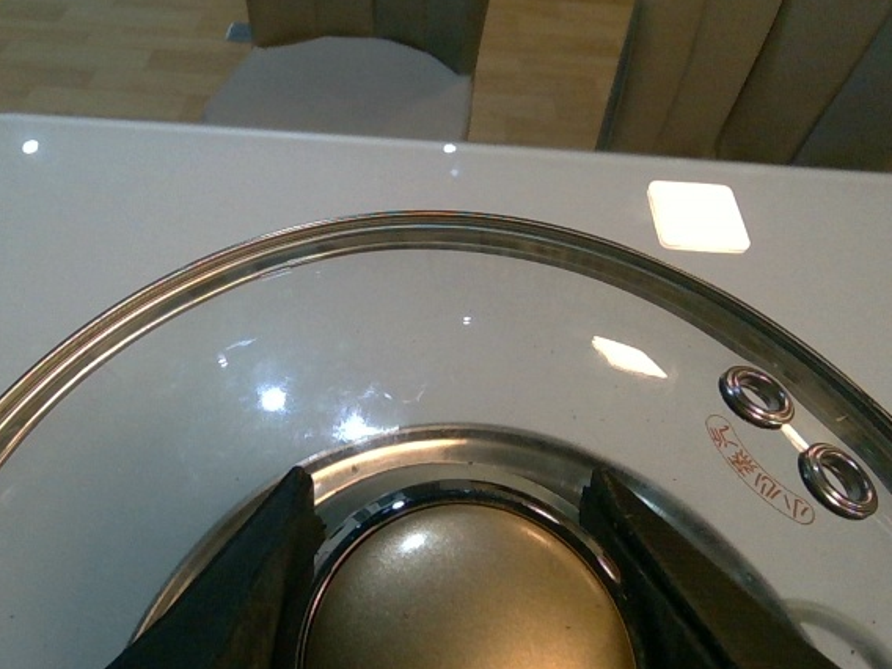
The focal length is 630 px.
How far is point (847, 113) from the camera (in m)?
0.923
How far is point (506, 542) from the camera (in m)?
0.083
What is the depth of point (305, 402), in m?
0.176
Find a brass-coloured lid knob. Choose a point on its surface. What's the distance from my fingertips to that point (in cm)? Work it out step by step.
Where the fingertips would meet: at (443, 489), depth ≈ 10.2 cm
Brass-coloured lid knob: at (471, 647), depth ≈ 7.7 cm
Ahead = object depth − fingertip depth = 7.7 − 10.2 = -2.5 cm
Right of the fingertips ≈ 0.1 cm
Down from the fingertips ≈ 1.5 cm
Total distance = √(ahead² + right² + down²) = √((-2.5)² + 0.1² + 1.5²) = 2.9 cm
